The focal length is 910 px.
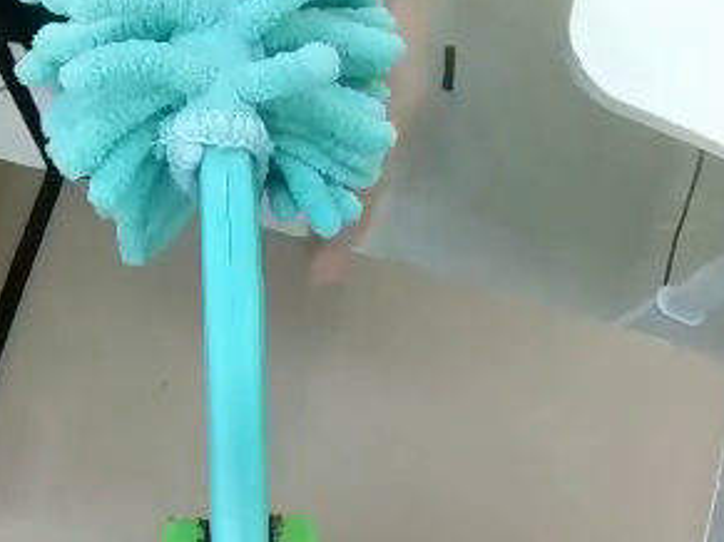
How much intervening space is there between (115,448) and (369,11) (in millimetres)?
338

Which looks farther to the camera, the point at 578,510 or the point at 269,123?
the point at 578,510

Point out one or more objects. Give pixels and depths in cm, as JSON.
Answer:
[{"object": "handle", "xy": [232, 411], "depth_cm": 13.7}]

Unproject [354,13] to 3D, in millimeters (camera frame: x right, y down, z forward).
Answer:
(0, -44, 151)

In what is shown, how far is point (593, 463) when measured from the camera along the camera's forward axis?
0.44 metres

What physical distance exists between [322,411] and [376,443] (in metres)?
0.03

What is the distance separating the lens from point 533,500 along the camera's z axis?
436 millimetres

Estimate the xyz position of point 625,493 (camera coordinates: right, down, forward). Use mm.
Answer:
(136, 109, 439)

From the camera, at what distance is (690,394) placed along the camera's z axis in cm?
45.7

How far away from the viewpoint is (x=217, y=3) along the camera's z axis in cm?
14.6

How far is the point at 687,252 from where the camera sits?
136.3 centimetres

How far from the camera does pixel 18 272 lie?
0.46 metres

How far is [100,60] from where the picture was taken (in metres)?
0.14

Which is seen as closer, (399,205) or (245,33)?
(245,33)

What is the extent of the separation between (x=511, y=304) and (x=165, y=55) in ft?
1.14

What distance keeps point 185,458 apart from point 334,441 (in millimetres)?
75

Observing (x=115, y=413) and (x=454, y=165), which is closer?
(x=115, y=413)

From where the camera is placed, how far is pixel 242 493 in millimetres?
135
